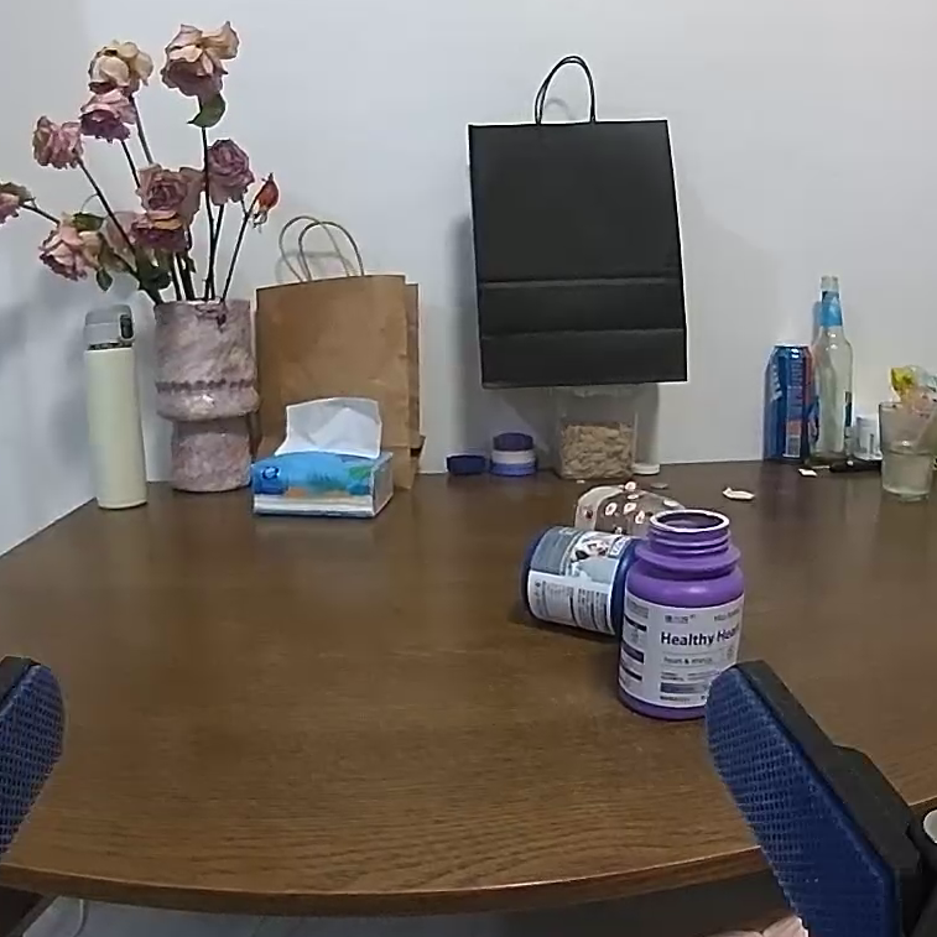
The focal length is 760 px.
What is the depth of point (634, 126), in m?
0.829
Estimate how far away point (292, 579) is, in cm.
59.7
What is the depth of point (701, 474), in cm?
93.3
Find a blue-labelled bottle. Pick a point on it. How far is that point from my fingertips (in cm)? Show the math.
Where the fingertips would meet: pixel (382, 640), depth ≈ 13.1 cm
Blue-labelled bottle: pixel (574, 578), depth ≈ 45.4 cm
Ahead = object depth - fingertip depth = 45.4 - 13.1 = 32.3 cm
Right of the fingertips ≈ 11.8 cm
Down from the fingertips ≈ 4.9 cm
Total distance = √(ahead² + right² + down²) = √(32.3² + 11.8² + 4.9²) = 34.7 cm
